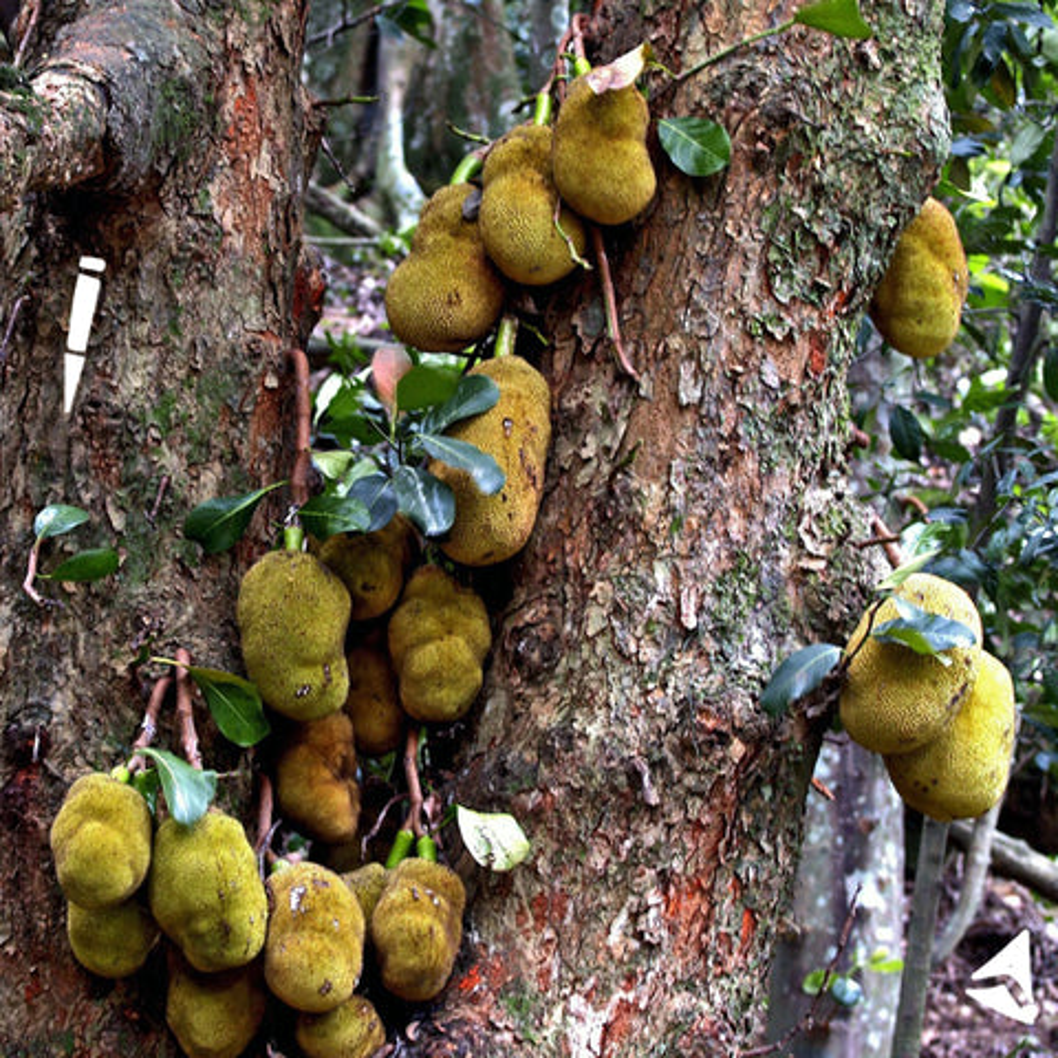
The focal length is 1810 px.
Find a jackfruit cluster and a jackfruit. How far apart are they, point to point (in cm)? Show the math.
Jackfruit cluster: at (931, 708), depth ~ 267.0 cm
Jackfruit: at (514, 459), depth ~ 273.8 cm
Gap across the image ~ 71.9 cm
Depth gap = 273.8 - 267.0 = 6.8 cm
Straight-line distance = sqrt(gap across the image**2 + depth gap**2) = sqrt(71.9**2 + 6.8**2) = 72.2 cm
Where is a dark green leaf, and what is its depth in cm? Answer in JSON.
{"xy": [223, 521], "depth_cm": 264.3}
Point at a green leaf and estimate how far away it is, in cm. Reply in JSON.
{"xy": [924, 631], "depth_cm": 259.9}
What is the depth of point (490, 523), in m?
2.712
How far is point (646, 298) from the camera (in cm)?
279.2
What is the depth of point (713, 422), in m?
2.724
